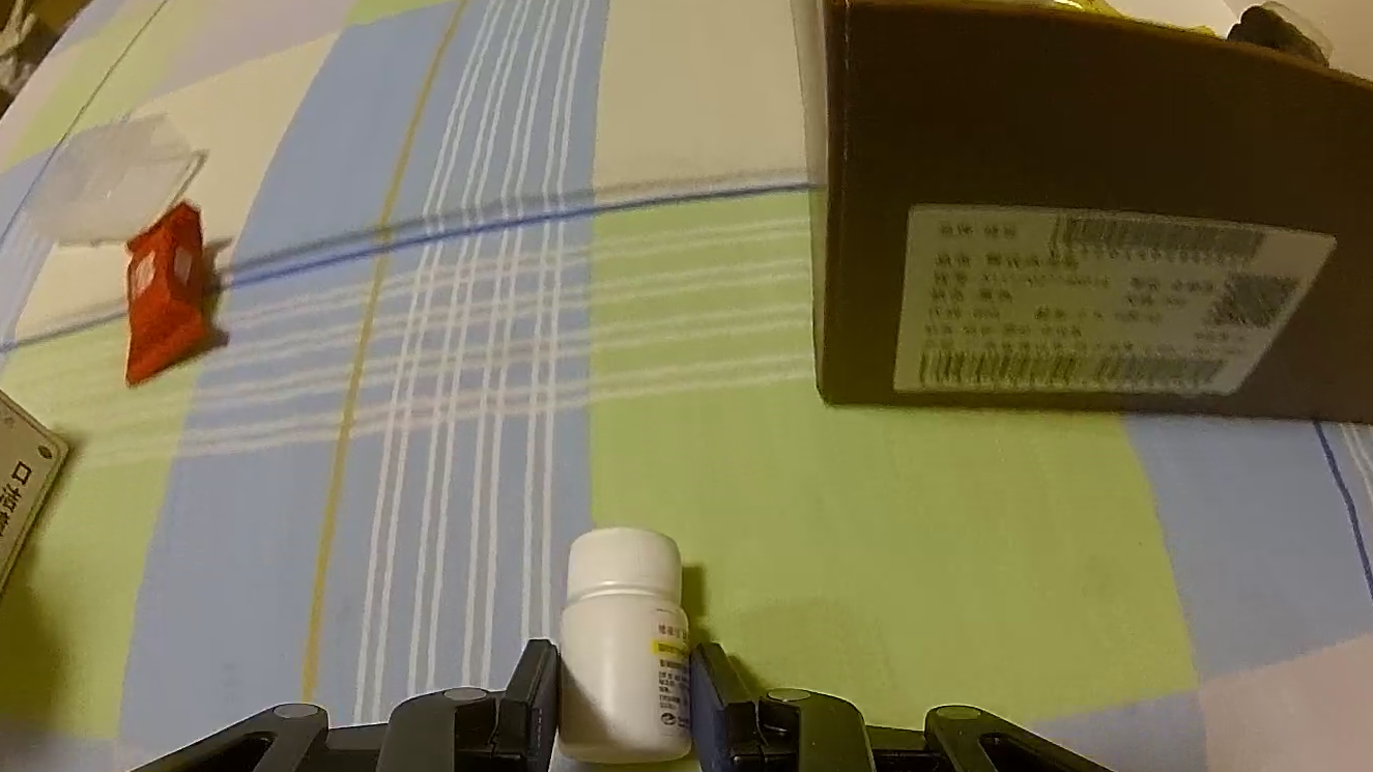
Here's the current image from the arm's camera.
How far is the brown cardboard box from me, looking through this camera, in meters? Answer in JSON.
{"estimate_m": 0.117}

How wide is the white bottle, so I know how far to open the claw, in meters? Answer in JSON.
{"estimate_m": 0.024}

distance from camera to the white bottle, in meters? Answer in JSON.
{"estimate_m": 0.135}

If you measured the white bottle with a tape, what would you get along its longest side, in meters? Answer in JSON.
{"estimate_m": 0.044}

Quick check: how far is the brown cardboard box @ (1090, 196) from the white bottle @ (625, 650), in meters? Answer in JSON.
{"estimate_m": 0.120}

